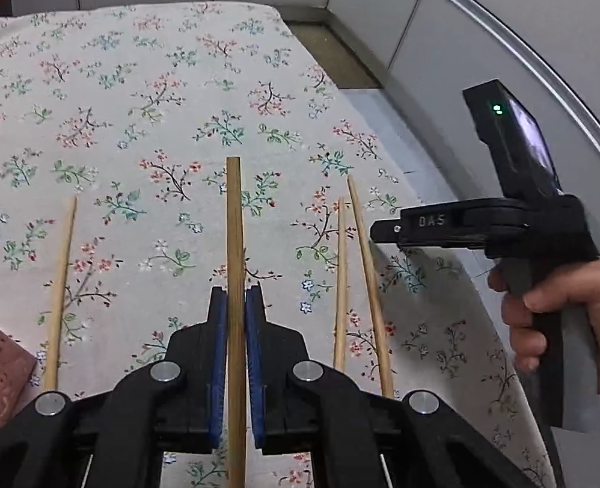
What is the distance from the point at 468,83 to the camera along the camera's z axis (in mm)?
716

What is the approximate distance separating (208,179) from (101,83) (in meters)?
0.175

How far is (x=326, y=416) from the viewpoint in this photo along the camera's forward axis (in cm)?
6.9

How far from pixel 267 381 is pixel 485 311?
29.4 cm

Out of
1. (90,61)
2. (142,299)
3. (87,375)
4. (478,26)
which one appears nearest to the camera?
(87,375)

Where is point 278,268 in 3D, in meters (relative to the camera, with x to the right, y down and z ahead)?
(-0.016, 0.019, 0.281)

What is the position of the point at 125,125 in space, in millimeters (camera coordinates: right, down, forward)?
(-163, -111, 310)

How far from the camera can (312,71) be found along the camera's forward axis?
0.426 metres

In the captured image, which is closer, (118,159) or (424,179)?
(118,159)

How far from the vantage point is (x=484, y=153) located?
738 mm

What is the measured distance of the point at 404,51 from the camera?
0.860 m

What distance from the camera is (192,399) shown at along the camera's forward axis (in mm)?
73

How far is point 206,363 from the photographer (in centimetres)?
8.2

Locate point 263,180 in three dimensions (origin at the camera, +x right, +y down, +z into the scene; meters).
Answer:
(-0.032, -0.056, 0.322)

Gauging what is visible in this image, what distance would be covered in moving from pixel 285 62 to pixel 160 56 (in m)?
0.154

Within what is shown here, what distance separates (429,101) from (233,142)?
69.3cm

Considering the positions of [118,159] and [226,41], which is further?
[226,41]

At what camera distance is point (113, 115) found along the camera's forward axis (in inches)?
12.24

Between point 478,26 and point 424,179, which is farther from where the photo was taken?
point 424,179

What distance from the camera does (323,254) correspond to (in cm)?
29.8

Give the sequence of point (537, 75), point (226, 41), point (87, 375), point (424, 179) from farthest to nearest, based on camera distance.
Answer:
point (424, 179), point (537, 75), point (226, 41), point (87, 375)

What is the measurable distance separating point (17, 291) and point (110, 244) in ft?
0.270

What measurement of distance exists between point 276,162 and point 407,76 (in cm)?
72.3
